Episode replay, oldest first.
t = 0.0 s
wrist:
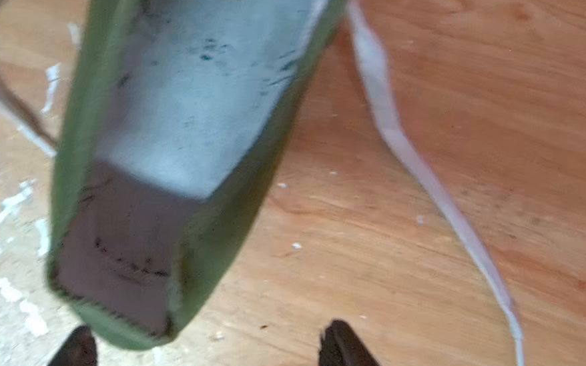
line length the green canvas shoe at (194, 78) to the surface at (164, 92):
1.5 cm
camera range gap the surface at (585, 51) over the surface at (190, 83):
6.0 cm
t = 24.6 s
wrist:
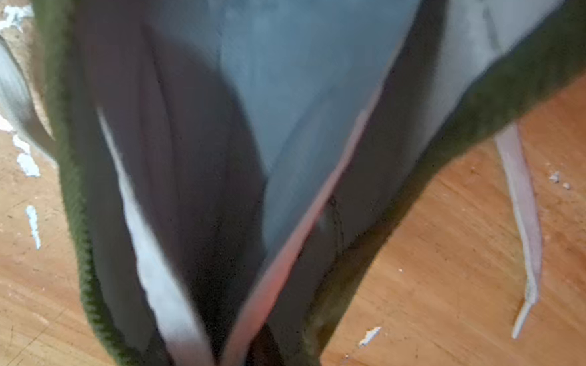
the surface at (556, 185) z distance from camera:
19.3 cm
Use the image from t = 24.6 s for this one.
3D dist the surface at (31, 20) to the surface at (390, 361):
20.2 cm
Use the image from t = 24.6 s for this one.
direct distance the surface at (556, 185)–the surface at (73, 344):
20.7 cm
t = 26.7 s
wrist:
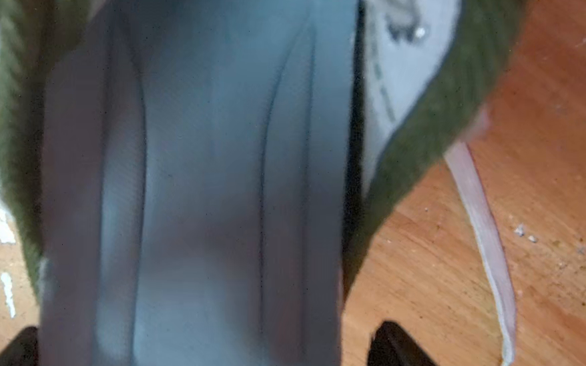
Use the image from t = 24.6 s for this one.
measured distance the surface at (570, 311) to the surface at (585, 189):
5.8 cm
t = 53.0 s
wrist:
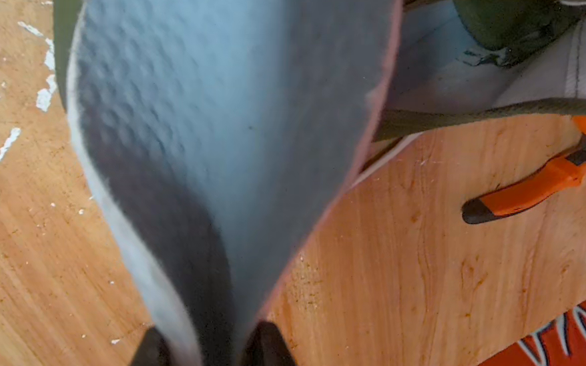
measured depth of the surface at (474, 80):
23.4 cm
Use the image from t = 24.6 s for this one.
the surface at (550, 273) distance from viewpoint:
21.6 cm
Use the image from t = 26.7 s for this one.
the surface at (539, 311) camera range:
21.5 cm
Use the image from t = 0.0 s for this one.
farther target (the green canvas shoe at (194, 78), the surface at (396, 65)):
the surface at (396, 65)
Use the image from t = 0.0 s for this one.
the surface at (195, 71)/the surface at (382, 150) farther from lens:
the surface at (382, 150)
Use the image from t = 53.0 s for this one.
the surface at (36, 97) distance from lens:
17.8 cm
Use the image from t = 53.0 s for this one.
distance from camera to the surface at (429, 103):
22.8 cm
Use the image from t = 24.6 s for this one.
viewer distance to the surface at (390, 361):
23.1 cm
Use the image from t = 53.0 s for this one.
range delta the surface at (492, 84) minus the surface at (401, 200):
-12.0 cm
